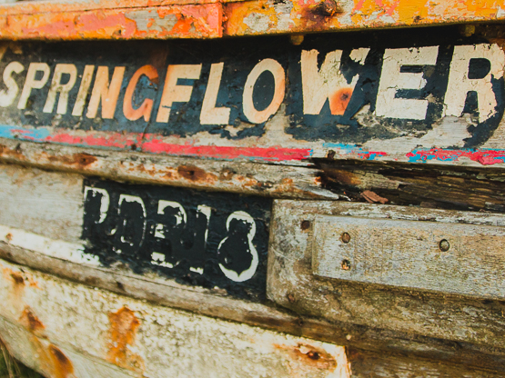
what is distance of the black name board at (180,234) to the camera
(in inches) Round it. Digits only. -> 43
